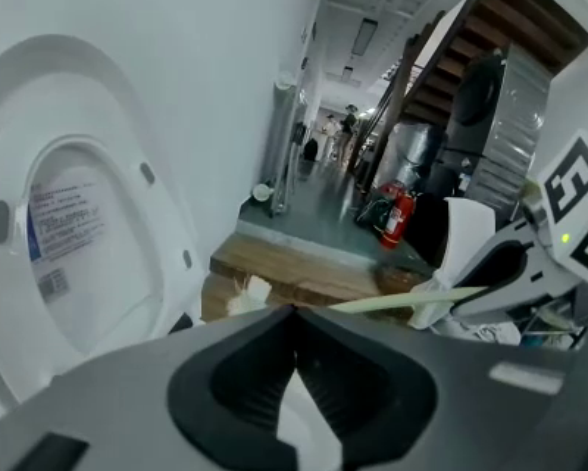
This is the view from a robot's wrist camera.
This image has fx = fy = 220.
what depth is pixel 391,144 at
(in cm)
It's roughly 235.3 cm from the lens.

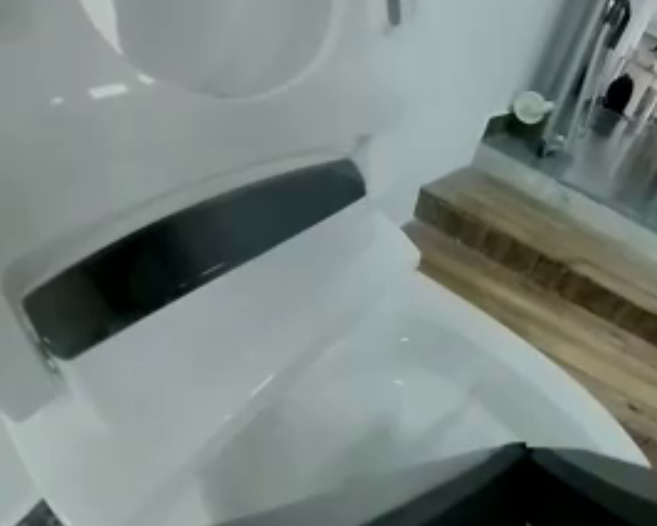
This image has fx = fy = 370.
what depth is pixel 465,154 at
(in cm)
It's roughly 122.6 cm from the lens.

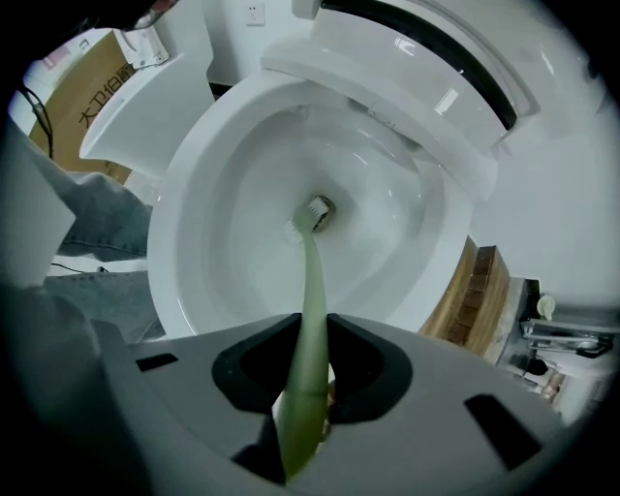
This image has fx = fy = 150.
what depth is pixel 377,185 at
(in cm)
It's roughly 28.5 cm from the lens.

